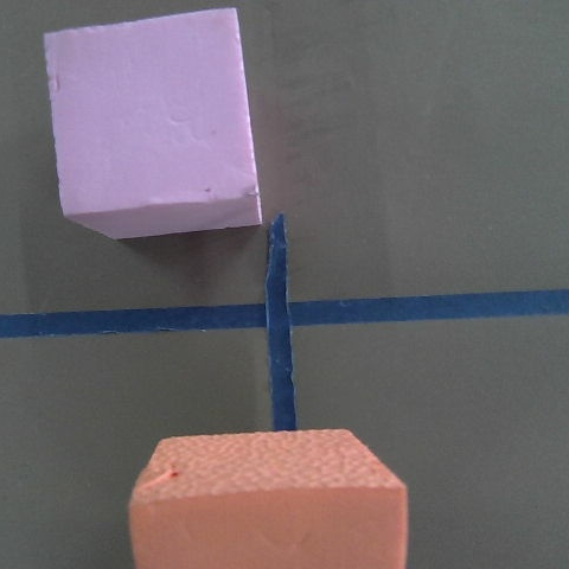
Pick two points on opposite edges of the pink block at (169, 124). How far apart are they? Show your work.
Real size ≈ 6.1 cm
Edges: (54, 138), (247, 115)
Apparent size = √((247 - 54)² + (138 - 115)²) = 194 px
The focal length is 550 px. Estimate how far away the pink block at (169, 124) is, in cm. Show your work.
Depth = focal length × real size / apparent size = 550 × 6.1 / 194 = 17.3 cm
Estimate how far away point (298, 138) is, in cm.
22.8
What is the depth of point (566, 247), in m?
0.219
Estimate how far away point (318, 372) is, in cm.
22.2
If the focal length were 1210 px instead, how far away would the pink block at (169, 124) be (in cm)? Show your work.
Depth = focal length × real size / apparent size = 1210 × 6.1 / 194 = 38.0 cm
